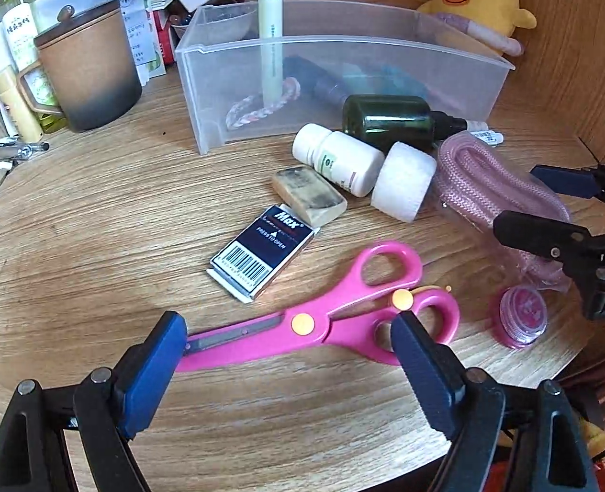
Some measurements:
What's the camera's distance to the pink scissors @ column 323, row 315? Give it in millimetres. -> 123
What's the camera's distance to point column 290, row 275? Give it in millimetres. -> 139
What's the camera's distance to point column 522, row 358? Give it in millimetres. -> 113
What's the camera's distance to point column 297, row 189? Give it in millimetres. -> 153
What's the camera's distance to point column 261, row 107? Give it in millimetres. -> 172
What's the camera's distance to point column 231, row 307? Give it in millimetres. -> 129
